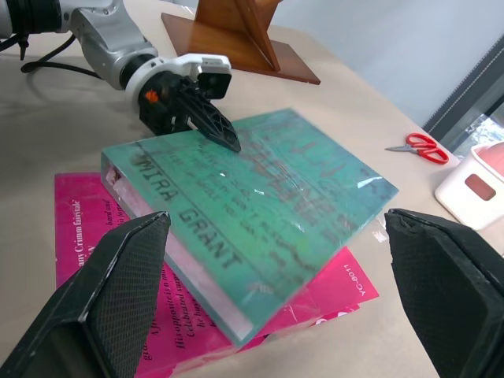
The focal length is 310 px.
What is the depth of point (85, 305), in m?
0.058
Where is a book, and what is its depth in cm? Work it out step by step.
Location: (263, 214)
Edges: (182, 132), (319, 270)
Size in the image = sqrt((319 - 182)**2 + (270 - 132)**2) = 194 px
True size ~ 16.1 cm
Distance from the camera = focal length * true size / size in the image = 310 * 16.1 / 194 = 25.7 cm
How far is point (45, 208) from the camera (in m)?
0.235
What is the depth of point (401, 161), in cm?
49.9
